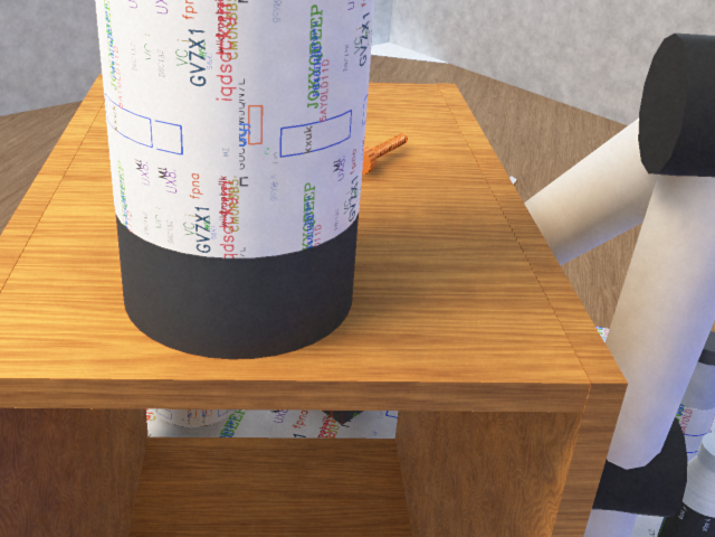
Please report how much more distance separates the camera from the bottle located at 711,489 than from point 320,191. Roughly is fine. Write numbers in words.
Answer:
three hundred twenty-one millimetres
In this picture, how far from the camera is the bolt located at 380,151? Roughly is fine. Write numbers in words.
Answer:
four hundred twenty-nine millimetres
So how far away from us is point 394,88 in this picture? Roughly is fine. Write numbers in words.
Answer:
five hundred forty-four millimetres
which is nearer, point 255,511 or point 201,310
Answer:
point 201,310
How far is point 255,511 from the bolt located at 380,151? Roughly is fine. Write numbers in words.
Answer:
three hundred thirty-two millimetres
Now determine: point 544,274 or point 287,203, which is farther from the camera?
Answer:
point 544,274
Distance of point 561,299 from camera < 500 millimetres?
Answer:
yes
